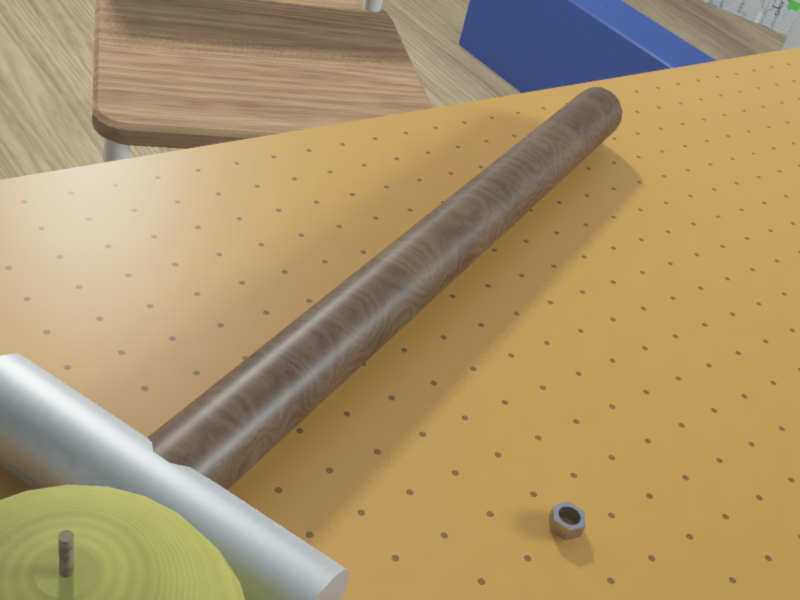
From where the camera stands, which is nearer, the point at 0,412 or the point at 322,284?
the point at 0,412

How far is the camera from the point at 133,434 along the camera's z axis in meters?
0.265

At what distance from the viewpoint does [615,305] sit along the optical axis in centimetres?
39.5

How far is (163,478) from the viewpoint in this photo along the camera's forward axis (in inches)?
9.97

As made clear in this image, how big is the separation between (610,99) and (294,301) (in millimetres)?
207

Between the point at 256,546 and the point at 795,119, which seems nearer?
the point at 256,546

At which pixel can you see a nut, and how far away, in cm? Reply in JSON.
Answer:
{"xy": [569, 514], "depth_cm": 30.4}

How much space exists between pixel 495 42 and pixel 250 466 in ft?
7.779

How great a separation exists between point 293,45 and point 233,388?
120.6cm

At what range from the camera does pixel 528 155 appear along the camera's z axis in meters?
0.420

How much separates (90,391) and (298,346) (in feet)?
0.212

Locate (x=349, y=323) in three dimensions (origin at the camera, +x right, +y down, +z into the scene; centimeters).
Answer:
(-1.6, 0.7, 31.7)

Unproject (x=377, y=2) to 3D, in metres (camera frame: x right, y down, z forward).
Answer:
(-0.035, -0.456, 1.560)

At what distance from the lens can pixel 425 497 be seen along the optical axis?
0.986 ft

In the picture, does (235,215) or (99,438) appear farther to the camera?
(235,215)

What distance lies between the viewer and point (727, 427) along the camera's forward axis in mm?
352

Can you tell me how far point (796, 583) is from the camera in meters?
0.304

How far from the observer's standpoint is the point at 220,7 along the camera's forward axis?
1471mm
